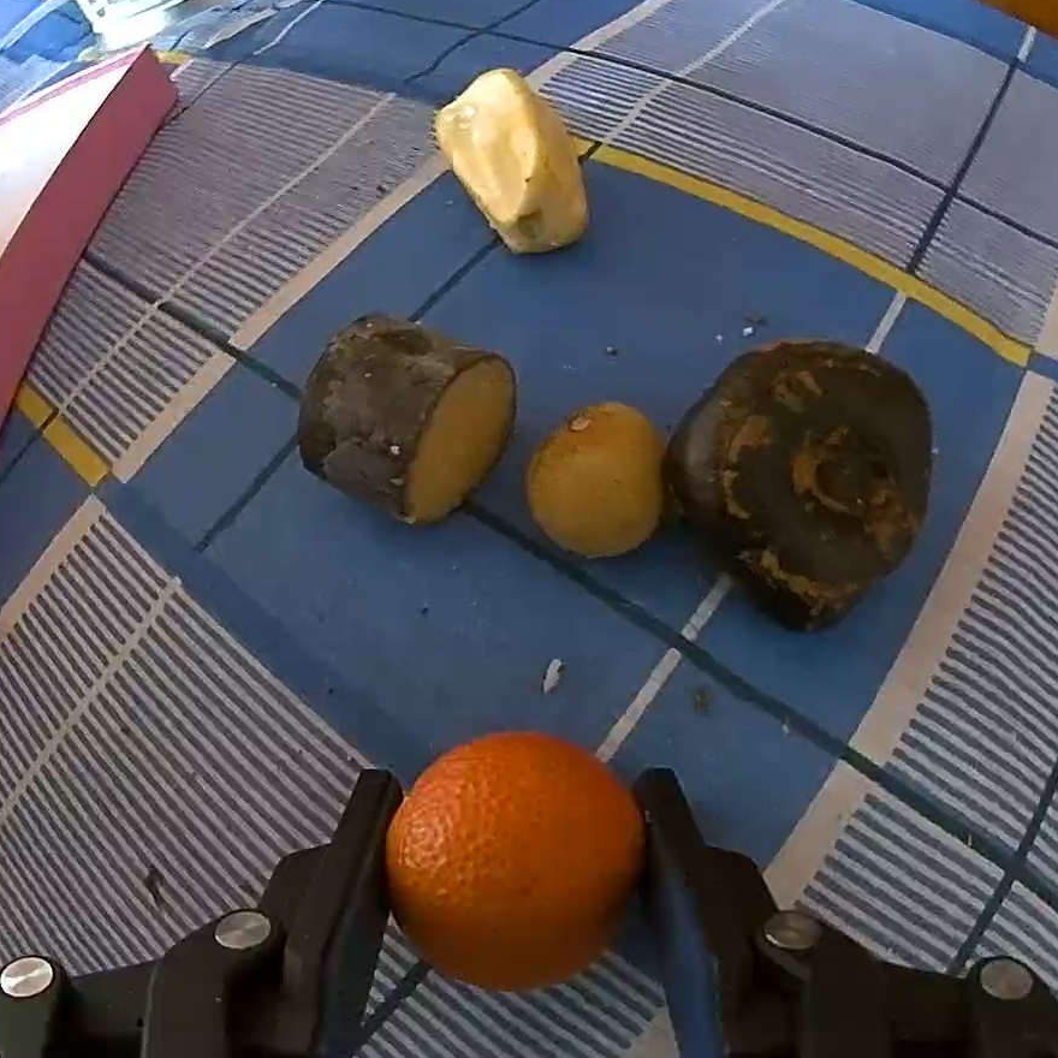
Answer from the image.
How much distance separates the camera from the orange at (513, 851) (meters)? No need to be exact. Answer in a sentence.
The orange at (513, 851) has a depth from the camera of 0.09 m.
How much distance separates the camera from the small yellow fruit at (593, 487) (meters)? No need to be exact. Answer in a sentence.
The small yellow fruit at (593, 487) has a depth from the camera of 0.12 m.
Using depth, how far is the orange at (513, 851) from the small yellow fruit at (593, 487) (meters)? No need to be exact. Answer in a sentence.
The real-world distance between the orange at (513, 851) and the small yellow fruit at (593, 487) is approximately 0.06 m.
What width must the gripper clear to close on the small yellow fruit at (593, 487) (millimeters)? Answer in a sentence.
The width across the small yellow fruit at (593, 487) works out to 24 mm.
